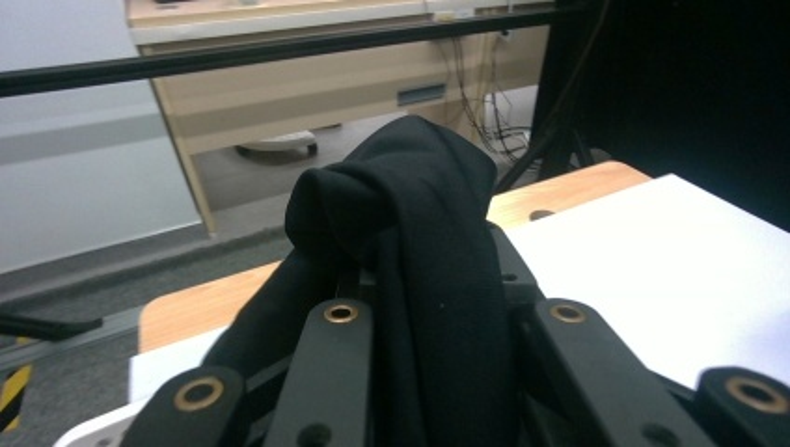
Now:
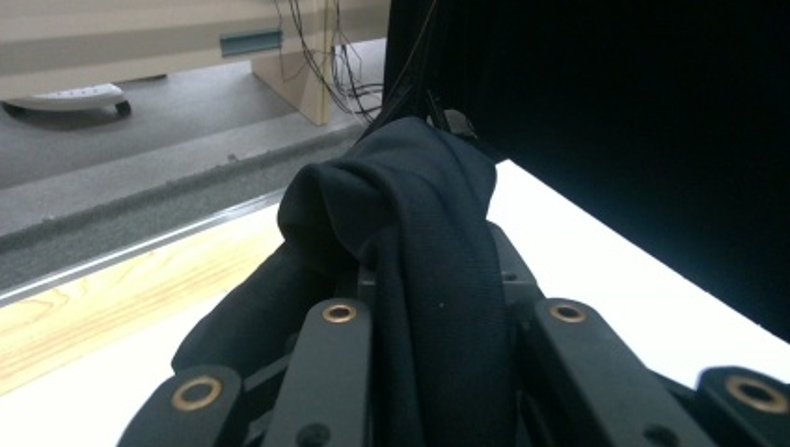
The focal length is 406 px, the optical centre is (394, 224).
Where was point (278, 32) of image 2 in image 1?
[443, 85]
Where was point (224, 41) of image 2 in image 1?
[401, 94]
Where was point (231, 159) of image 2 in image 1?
hidden
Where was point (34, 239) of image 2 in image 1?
[257, 242]
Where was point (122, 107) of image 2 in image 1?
[311, 147]
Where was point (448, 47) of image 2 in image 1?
[596, 90]
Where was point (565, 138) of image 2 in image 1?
[725, 172]
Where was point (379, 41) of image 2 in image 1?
[530, 88]
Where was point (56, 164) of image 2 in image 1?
[269, 189]
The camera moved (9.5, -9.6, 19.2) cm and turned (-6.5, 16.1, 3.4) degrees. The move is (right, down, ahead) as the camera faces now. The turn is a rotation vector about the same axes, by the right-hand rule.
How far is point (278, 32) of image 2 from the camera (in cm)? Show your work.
Match in image 1: (443, 85)
Lens distortion: small
Corrected for the turn = (443, 85) rotated by (6.5, -16.1, -3.4) degrees = (317, 30)
Shift in x = 317 - 278 = 39 px
Pixels from centre = 317 - 394 = -77 px
Depth = (focal length · move right - pixels from centre · move ahead) / shift = (406 · 9.5 - (-77) · 19.2) / 39 = (3857 - (-1478.4)) / 39 = 5335.4 / 39 = 136.8 cm
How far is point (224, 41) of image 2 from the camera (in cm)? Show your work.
Match in image 1: (401, 94)
Lens distortion: small
Corrected for the turn = (401, 94) rotated by (6.5, -16.1, -3.4) degrees = (272, 38)
Shift in x = 272 - 224 = 48 px
Pixels from centre = 272 - 394 = -122 px
Depth = (focal length · move right - pixels from centre · move ahead) / shift = (406 · 9.5 - (-122) · 19.2) / 48 = (3857 - (-2342.4)) / 48 = 6199.4 / 48 = 129.2 cm
